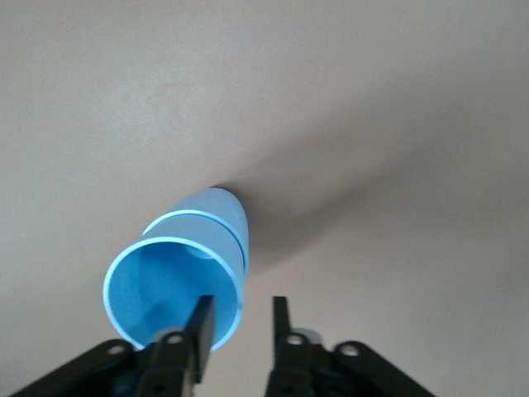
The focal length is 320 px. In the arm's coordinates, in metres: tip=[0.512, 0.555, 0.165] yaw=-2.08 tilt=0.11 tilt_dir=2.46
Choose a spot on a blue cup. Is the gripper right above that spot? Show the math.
Blue cup: at (190, 255)
Where the gripper would land: (245, 312)
Error right in the image: about -0.055 m
Error up in the image: about -0.012 m (as if seen from straight overhead; perspective puts the point's pixel above the landing spot)
Image right, in the arm's axes = (cos(yaw), sin(yaw)) = (cos(-2.08), sin(-2.08)) = (-0.487, -0.873)
Image up, in the arm's axes = (-sin(yaw), cos(yaw)) = (0.873, -0.487)
Move = error right * image right + error up * image up = -0.055 * (-0.487, -0.873) + (-0.012) * (0.873, -0.487) = (0.016, 0.054) m
Goal = tip + move = (0.512, 0.555) + (0.016, 0.054) = (0.528, 0.609) m
Length of the move = sqrt(0.016^2 + 0.054^2) = 0.056 m
Lined up (within 0.02 m)? 0.056 >= 0.02, so no
